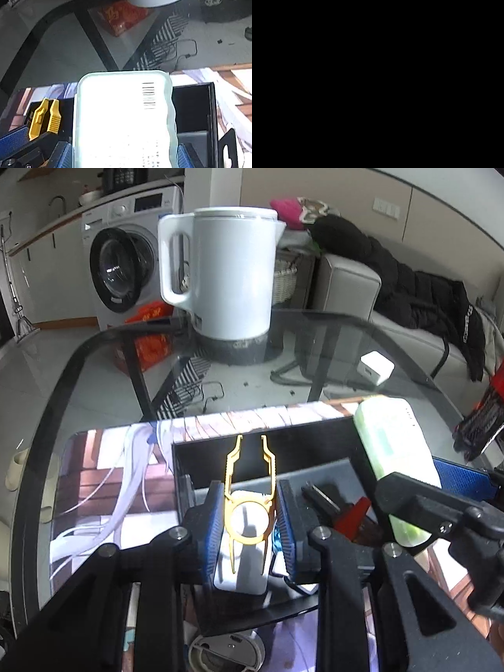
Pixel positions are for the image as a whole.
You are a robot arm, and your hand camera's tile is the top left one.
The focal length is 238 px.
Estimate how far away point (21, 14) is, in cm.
196.9
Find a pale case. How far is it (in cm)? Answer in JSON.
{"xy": [127, 146], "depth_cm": 11.0}
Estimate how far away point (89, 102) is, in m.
0.122
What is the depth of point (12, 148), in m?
0.172
